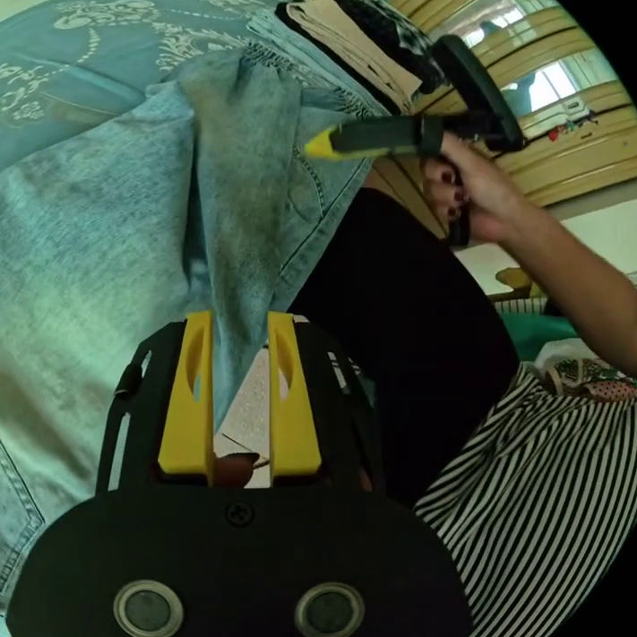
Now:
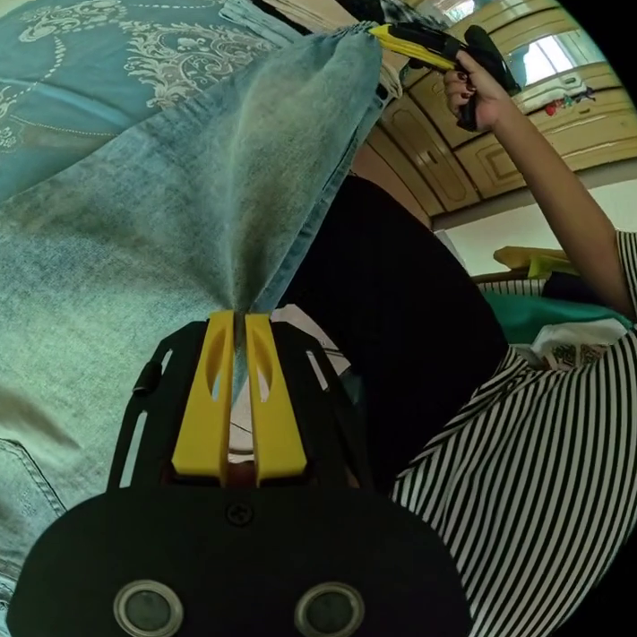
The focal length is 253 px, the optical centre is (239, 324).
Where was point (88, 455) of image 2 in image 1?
[70, 453]
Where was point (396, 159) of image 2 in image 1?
[401, 187]
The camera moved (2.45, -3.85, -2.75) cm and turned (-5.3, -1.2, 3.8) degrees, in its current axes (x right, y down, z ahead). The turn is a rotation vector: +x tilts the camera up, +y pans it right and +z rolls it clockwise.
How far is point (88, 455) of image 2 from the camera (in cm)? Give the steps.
Same point in image 1: (70, 453)
Lens distortion: too large to triangulate
Estimated depth: about 25.3 cm
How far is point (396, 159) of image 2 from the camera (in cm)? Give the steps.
Same point in image 1: (401, 187)
Lens distortion: too large to triangulate
Estimated depth: about 136.9 cm
